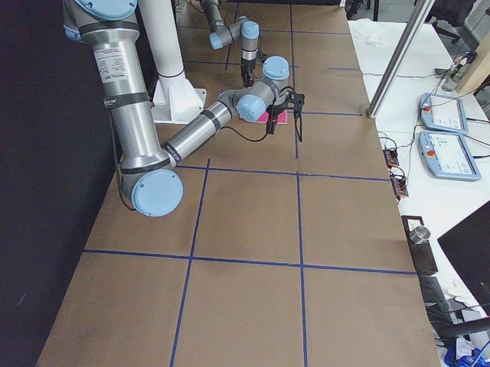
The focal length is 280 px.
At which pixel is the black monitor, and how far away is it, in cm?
(466, 247), 89.0 cm
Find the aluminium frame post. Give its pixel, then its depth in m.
(419, 14), 1.023 m
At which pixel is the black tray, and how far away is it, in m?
(422, 258), 1.061 m
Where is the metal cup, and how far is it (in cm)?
(420, 234), 109.6 cm
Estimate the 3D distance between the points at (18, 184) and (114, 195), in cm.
36.3
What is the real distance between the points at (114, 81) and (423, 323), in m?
1.115
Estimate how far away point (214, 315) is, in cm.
91.5
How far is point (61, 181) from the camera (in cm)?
101.4
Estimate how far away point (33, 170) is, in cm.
86.2
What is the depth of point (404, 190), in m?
1.276
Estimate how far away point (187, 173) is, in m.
1.241
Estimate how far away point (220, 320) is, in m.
0.908
